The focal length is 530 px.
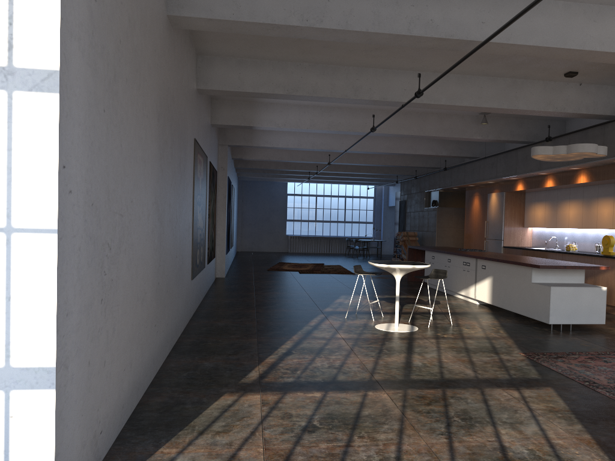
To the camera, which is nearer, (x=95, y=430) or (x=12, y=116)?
(x=12, y=116)

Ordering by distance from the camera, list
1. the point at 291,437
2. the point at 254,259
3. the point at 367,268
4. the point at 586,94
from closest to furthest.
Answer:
the point at 291,437 < the point at 586,94 < the point at 367,268 < the point at 254,259

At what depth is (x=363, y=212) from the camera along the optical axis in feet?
91.4

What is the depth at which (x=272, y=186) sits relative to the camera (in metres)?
27.0

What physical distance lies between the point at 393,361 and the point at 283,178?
1854 centimetres

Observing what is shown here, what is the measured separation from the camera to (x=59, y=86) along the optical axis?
2.36 meters

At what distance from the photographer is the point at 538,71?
8328mm

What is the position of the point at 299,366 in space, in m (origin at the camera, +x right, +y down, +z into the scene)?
(-0.32, 1.28, 5.48)

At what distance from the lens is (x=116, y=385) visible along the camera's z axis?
3.54 m

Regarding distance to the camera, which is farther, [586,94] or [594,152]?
[586,94]

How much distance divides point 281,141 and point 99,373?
11.4 meters

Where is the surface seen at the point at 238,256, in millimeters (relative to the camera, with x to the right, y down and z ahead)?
(-3966, 603, 23076)

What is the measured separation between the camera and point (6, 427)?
2382 millimetres

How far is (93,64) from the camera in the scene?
9.36 feet

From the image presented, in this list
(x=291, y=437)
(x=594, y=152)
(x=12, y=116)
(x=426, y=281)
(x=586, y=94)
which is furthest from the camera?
(x=426, y=281)

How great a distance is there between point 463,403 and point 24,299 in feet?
11.3

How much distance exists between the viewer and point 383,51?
25.0 feet

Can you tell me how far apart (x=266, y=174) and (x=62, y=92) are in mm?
21192

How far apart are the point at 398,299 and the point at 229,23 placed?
432 centimetres

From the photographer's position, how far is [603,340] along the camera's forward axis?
23.9 feet

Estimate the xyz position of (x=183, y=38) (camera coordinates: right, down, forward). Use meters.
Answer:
(-1.77, -2.46, 6.42)

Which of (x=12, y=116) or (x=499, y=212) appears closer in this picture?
(x=12, y=116)

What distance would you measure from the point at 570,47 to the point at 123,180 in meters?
4.90
